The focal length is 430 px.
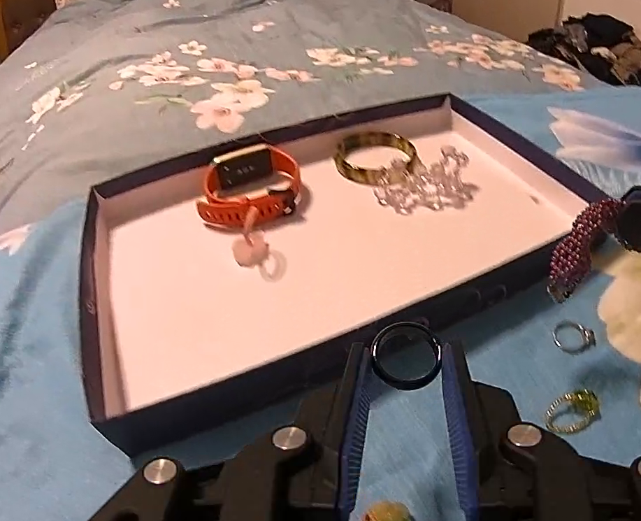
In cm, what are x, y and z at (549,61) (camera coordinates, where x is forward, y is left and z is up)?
(76.4, -48.0, 43.5)

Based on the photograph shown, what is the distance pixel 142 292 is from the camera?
9.26 inches

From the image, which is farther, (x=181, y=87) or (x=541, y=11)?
(x=541, y=11)

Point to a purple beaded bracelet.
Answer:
(581, 243)

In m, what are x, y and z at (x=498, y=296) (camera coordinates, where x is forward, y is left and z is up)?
(0.205, -0.089, -0.019)

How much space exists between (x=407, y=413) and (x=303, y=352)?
0.170 ft

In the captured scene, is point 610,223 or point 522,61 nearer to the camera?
point 610,223

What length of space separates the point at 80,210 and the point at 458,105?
1.047 ft

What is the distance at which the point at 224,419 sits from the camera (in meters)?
0.17

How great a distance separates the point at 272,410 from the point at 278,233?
0.383 ft

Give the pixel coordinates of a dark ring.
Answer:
[407, 356]

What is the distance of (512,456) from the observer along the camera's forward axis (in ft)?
0.23

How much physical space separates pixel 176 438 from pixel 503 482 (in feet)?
0.47

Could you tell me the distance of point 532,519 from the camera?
56 mm

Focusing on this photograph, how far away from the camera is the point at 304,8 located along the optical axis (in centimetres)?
114.1

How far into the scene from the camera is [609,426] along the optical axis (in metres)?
0.15

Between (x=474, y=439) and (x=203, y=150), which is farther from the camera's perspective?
(x=203, y=150)

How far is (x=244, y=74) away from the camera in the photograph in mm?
646

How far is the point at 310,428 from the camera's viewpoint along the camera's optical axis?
0.09 m
